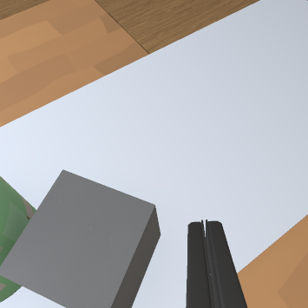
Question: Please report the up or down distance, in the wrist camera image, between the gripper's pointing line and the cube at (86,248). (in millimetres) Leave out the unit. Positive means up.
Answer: -48

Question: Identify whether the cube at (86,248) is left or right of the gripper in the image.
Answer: left

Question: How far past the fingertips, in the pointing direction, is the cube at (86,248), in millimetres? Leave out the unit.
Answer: 32

